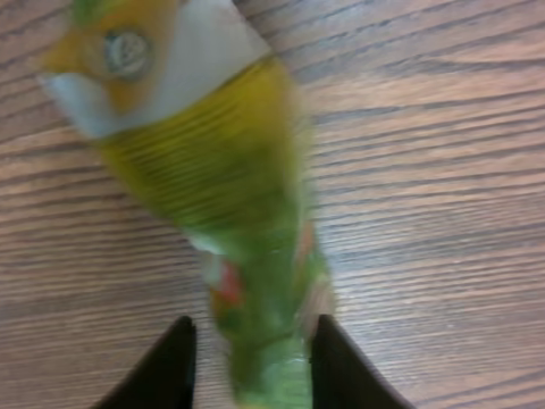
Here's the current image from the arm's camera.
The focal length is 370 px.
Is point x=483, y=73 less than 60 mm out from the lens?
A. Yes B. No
B.
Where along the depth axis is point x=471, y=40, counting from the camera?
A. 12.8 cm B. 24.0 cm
A.
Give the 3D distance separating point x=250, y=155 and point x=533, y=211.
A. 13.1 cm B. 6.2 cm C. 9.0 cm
A.
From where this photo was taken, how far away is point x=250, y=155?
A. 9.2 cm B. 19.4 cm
A.
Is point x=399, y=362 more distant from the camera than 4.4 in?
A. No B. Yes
B.
